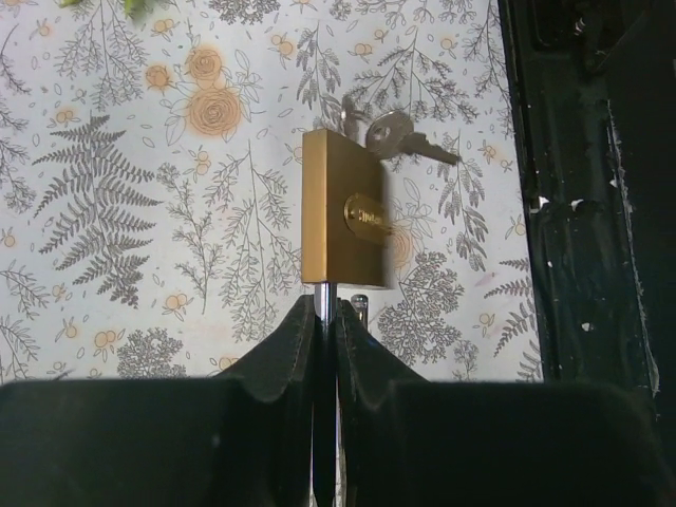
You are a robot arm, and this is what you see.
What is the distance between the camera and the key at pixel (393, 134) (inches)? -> It's roughly 12.7 inches from the lens.
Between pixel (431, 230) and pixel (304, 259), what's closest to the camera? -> Should be pixel (304, 259).
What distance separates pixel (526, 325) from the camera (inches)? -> 11.9 inches, roughly.
